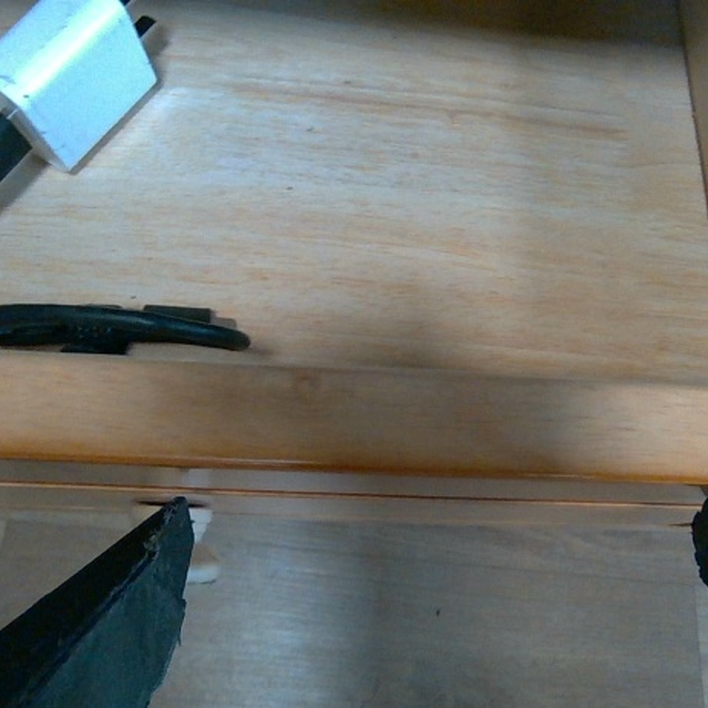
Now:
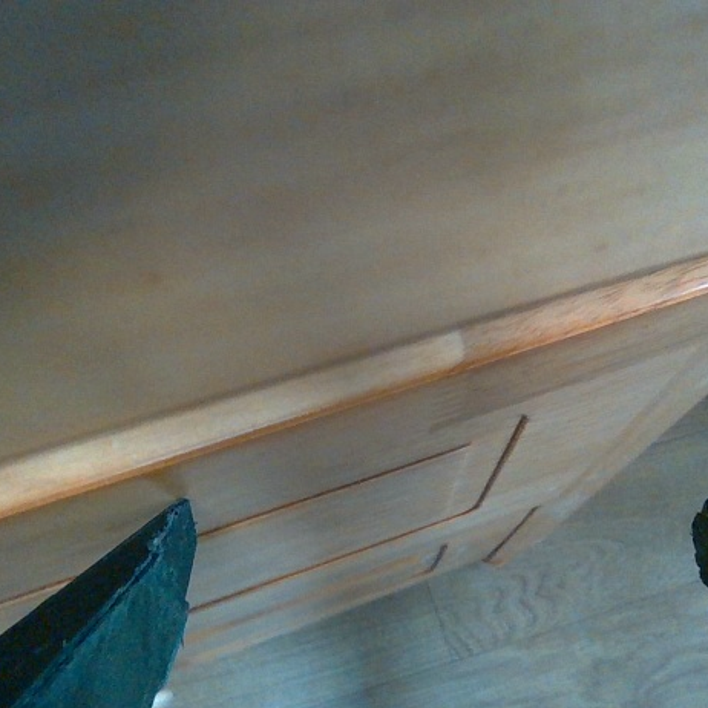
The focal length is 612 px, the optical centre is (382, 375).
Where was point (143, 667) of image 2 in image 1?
on the gripper
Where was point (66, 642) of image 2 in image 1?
on the gripper
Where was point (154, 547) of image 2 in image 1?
on the gripper
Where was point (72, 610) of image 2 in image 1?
on the gripper
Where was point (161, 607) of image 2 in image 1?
on the gripper
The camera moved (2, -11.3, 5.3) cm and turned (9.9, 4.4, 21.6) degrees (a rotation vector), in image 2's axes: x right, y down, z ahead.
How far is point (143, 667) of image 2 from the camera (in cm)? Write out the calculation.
In image 1: it moves with the camera, so can't triangulate
Estimated depth ≈ 8.4 cm
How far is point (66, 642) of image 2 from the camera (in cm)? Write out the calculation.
In image 1: it moves with the camera, so can't triangulate
Estimated depth ≈ 6.8 cm
